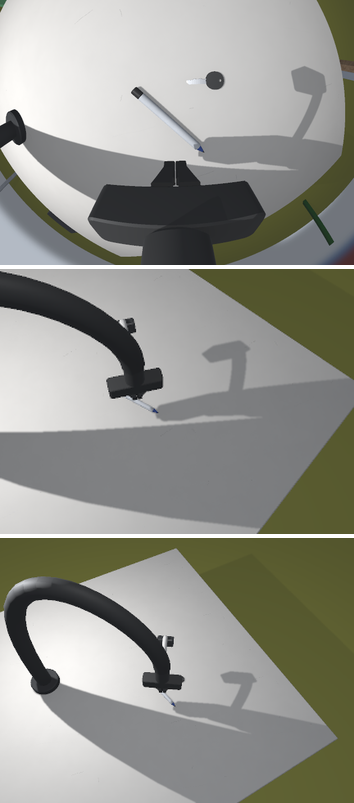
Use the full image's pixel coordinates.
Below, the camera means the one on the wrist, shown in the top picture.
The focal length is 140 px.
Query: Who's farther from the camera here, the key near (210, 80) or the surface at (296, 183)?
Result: The surface at (296, 183) lies farther out.
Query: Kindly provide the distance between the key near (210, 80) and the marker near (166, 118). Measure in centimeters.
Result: 7.5 cm or so.
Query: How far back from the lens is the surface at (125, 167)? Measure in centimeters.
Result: The surface at (125, 167) sits about 22.7 cm away.
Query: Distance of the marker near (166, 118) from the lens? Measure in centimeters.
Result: About 18.2 cm.
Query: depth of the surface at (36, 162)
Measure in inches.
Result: Roughly 9.2 in from the viewpoint.
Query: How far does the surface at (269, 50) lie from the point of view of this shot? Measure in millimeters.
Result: Looks like 151 mm.
